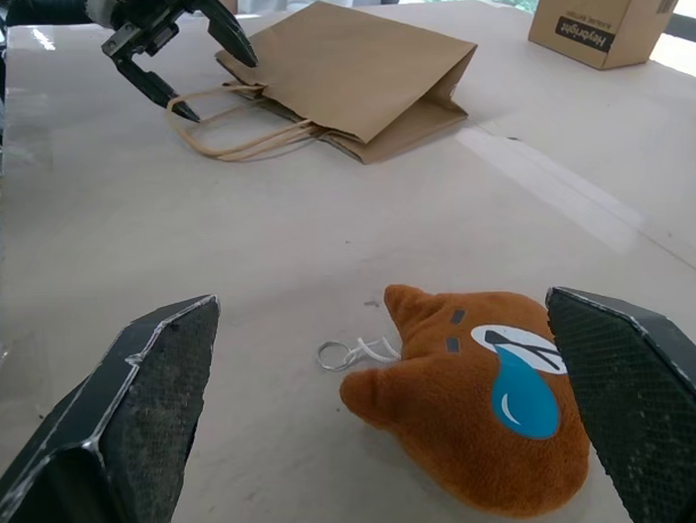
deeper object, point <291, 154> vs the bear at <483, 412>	point <291, 154>
